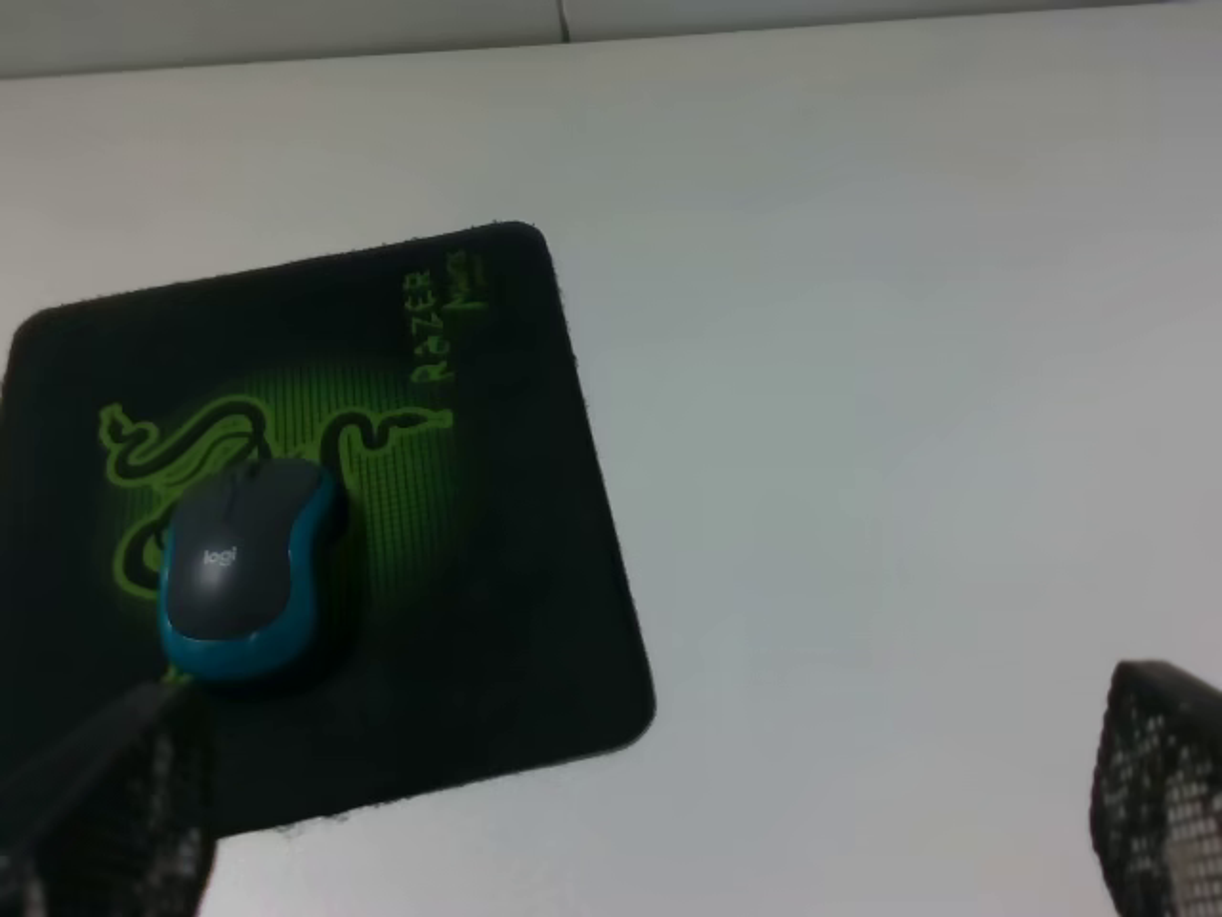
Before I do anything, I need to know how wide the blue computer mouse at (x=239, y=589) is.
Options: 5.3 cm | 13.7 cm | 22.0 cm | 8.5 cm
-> 5.3 cm
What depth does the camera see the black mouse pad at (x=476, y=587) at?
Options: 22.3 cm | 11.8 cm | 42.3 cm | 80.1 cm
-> 42.3 cm
